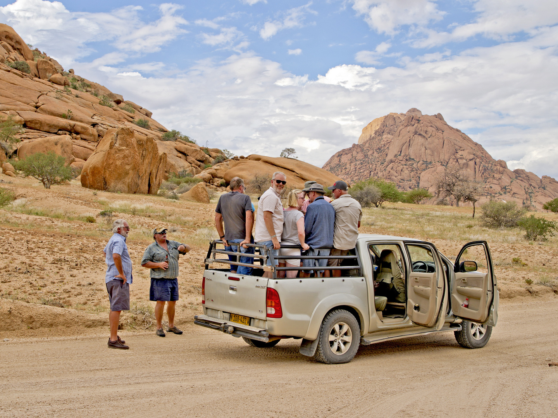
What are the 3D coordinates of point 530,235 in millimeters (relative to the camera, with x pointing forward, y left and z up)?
(25496, -13564, -1458)

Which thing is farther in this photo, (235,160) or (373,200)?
(235,160)

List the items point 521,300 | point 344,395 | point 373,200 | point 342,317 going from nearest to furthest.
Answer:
1. point 344,395
2. point 342,317
3. point 521,300
4. point 373,200

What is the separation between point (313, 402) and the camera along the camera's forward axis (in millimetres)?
4476

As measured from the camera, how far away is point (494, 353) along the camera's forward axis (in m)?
7.05

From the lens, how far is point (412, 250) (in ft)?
57.1

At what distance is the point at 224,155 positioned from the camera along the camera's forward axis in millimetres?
78277

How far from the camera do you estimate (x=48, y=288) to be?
9.28 m

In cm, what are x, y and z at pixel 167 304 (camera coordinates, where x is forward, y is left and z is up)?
(851, 211, -181)

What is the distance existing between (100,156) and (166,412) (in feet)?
111

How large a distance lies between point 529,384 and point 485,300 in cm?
178

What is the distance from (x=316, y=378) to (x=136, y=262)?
818 centimetres

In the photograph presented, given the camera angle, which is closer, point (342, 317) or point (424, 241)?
point (342, 317)

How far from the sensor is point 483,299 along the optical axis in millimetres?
6951

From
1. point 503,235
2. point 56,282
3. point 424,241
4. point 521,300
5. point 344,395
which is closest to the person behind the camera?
point 344,395

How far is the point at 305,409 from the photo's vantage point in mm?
4291

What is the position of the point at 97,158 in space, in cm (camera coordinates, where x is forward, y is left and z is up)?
(3471, 1413, 391)

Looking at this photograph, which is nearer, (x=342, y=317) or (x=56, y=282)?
(x=342, y=317)

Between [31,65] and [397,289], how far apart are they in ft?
276

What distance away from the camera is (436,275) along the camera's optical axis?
650 cm

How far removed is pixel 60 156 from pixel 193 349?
33.4 metres

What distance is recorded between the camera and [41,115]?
57565mm

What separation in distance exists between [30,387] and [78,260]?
7218 mm
